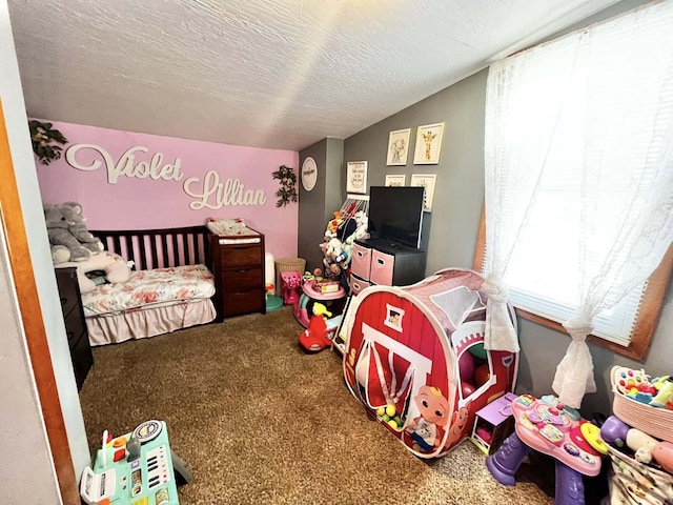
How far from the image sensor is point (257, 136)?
2.93m

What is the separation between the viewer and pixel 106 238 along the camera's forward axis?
2781 mm

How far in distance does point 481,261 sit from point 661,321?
85cm

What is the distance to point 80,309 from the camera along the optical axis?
200 centimetres

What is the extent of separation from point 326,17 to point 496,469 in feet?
7.75

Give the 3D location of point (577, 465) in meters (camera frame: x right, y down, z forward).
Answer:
(0.98, 0.86, 1.10)

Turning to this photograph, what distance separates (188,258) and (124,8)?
248 cm

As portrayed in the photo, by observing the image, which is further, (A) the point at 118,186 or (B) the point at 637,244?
(A) the point at 118,186

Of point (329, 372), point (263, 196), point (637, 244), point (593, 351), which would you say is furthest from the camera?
point (263, 196)

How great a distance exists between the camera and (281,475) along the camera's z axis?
1.34 meters

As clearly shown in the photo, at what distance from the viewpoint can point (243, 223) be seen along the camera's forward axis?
332 cm

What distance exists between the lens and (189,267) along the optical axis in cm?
305

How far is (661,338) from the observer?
1.19 metres

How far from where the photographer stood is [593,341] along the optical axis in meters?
1.39

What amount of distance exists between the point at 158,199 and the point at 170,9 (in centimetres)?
220

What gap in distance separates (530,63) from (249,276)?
108 inches

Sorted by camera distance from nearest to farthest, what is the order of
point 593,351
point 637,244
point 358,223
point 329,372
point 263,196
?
point 637,244 → point 593,351 → point 329,372 → point 358,223 → point 263,196

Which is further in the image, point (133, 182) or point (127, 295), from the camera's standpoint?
point (133, 182)

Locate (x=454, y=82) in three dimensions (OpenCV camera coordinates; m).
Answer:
(0.83, -1.20, 1.92)

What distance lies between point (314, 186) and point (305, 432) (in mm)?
2546

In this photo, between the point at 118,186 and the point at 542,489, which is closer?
the point at 542,489

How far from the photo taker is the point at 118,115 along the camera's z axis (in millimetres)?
2289

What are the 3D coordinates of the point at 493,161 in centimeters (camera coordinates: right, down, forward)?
(95, -55, 165)
